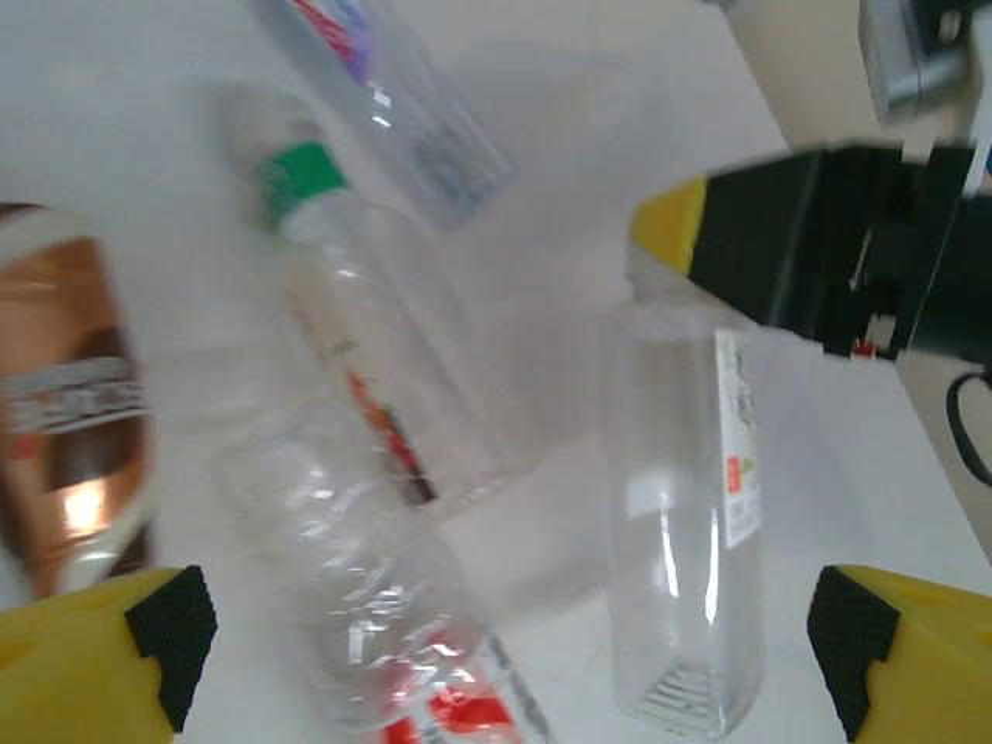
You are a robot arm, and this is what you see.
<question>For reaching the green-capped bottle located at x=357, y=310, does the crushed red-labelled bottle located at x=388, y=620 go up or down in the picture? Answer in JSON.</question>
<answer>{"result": "up"}</answer>
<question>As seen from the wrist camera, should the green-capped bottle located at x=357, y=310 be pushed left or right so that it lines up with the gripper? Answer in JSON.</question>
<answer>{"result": "right"}</answer>
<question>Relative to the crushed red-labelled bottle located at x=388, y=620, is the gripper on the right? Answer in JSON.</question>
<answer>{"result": true}</answer>
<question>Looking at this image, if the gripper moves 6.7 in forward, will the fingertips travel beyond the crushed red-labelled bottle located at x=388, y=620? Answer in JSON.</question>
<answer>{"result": true}</answer>
